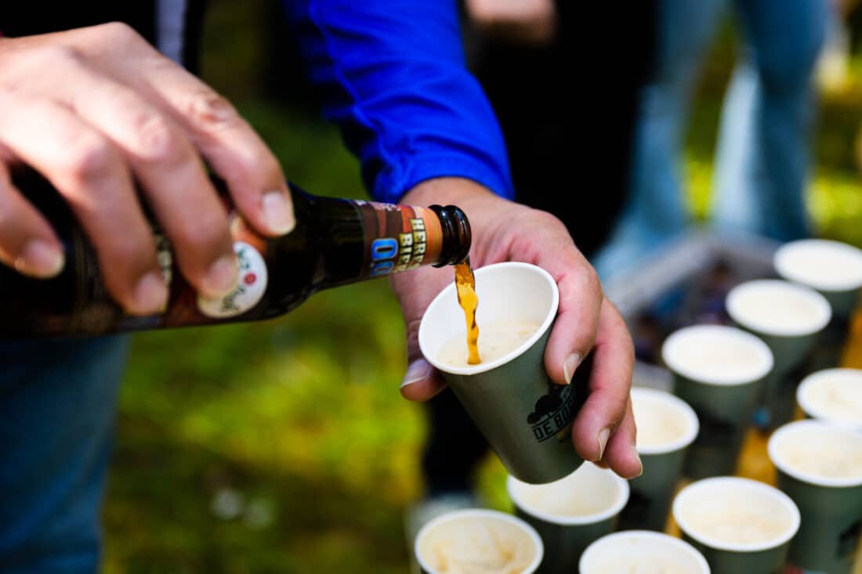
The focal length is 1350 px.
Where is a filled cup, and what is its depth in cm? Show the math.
Position in the image: (508, 369)
Endpoints: (476, 271), (550, 481)
Size in the image = sqrt((550 - 476)**2 + (481 - 271)**2) = 223 px
Real size ~ 9.0 cm
Distance = focal length * real size / size in the image = 1350 * 9.0 / 223 = 54.5 cm
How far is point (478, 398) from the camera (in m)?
0.526
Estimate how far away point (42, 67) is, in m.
0.447
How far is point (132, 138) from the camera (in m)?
0.428
